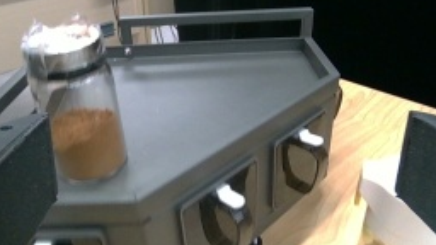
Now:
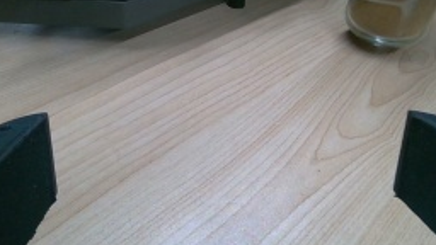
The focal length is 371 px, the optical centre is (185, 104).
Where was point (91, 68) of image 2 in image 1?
out of view
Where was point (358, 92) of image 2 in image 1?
out of view
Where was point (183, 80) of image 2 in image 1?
out of view
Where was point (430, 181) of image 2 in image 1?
on the gripper
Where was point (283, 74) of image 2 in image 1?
out of view
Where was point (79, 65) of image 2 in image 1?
out of view
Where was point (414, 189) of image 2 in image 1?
on the gripper
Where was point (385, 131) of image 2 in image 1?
out of view
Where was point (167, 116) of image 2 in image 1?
out of view
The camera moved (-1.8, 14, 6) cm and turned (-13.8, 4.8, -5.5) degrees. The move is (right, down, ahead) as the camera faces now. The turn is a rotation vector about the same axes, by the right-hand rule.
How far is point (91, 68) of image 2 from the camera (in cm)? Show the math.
In image 1: out of view, so can't triangulate
Depth by eye ~ 23.8 cm
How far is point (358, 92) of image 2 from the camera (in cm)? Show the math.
In image 1: out of view, so can't triangulate
Depth by eye ~ 23.4 cm
